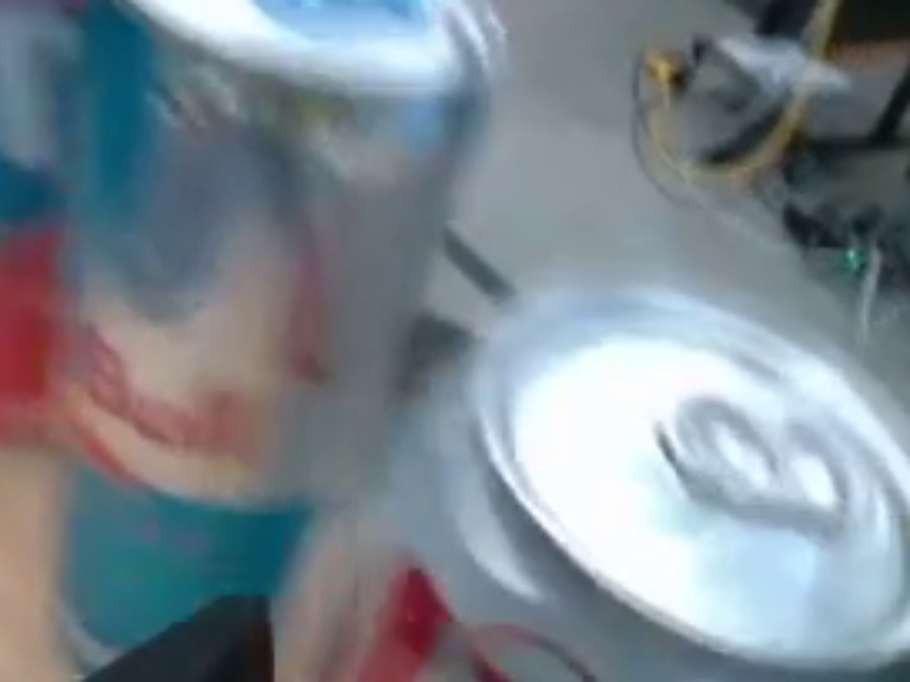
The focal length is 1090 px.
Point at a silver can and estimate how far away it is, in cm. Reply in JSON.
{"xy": [623, 606], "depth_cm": 9.3}
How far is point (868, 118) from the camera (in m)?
2.94
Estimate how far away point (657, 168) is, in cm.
262.4
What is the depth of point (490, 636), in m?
0.10
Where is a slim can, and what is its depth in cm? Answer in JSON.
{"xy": [289, 38], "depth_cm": 12.3}
